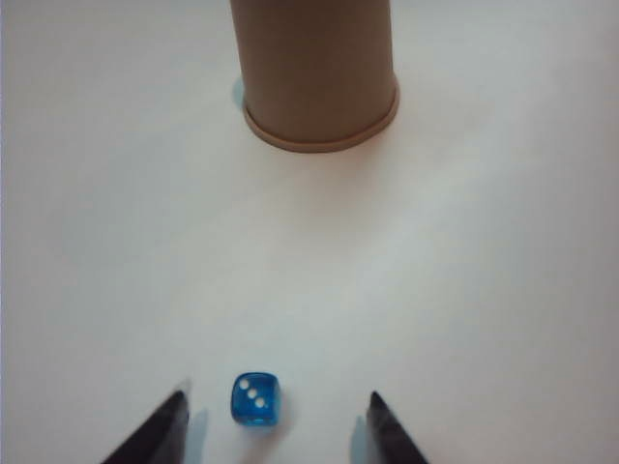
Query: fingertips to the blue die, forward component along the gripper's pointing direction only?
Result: ~1.5cm
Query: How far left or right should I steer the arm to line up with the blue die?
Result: left: 0.7cm
